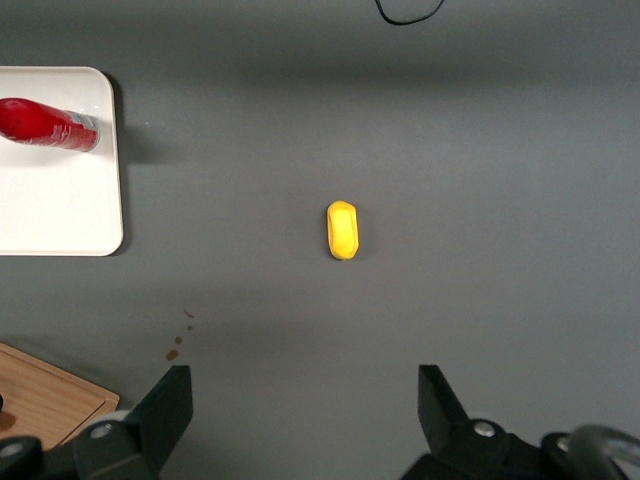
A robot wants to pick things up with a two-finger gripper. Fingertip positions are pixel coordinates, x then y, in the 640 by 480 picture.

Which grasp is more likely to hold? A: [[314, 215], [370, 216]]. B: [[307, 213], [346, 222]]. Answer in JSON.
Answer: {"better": "A", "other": "finger_hits_object"}

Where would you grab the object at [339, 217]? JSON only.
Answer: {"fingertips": [[321, 230], [363, 227]]}

